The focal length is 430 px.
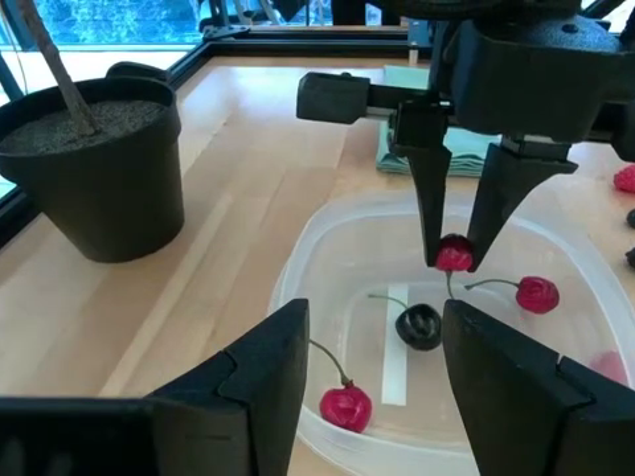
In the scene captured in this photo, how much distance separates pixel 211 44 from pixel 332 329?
1.816 feet

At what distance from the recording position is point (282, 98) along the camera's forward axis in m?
0.525

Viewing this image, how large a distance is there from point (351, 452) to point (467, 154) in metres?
0.277

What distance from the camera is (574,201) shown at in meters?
0.335

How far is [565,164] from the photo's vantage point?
19.7 cm

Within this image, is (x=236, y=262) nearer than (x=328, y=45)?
Yes

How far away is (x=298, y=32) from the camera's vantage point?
674mm

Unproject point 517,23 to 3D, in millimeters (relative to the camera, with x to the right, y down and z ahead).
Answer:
(70, -75, 147)

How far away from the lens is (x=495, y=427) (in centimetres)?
7.5

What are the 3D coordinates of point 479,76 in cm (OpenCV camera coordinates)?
(5.7, -5.7, 14.9)

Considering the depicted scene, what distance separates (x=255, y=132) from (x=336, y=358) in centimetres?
29.7

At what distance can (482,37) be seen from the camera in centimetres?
14.4

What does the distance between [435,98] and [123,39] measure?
3.639 meters

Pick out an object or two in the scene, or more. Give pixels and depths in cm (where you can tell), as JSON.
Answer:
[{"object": "black pot", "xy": [89, 165], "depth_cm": 24.7}, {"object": "clear tupperware", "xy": [307, 253]}]

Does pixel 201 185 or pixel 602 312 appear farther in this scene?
pixel 201 185

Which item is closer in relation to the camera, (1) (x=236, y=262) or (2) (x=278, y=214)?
(1) (x=236, y=262)

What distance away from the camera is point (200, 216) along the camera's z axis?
0.346 m

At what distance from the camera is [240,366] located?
7.0 centimetres
